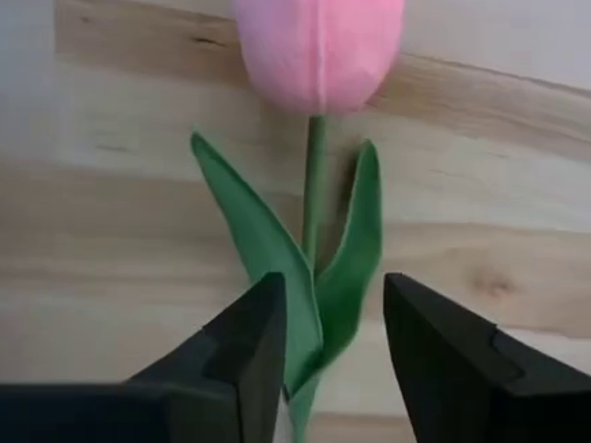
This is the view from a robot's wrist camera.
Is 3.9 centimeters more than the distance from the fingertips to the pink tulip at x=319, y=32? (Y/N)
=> N
